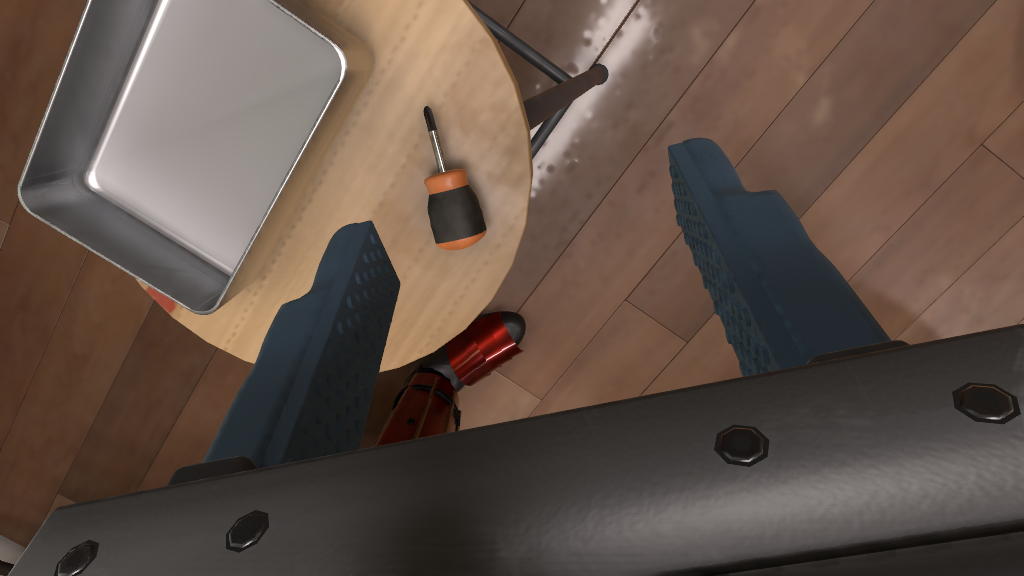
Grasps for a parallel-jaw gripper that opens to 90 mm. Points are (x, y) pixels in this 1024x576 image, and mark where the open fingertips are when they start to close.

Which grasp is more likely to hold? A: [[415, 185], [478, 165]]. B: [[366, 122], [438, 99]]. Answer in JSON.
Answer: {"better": "A", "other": "off_balance"}

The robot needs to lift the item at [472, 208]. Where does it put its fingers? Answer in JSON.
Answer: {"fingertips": [[411, 186], [482, 164]]}

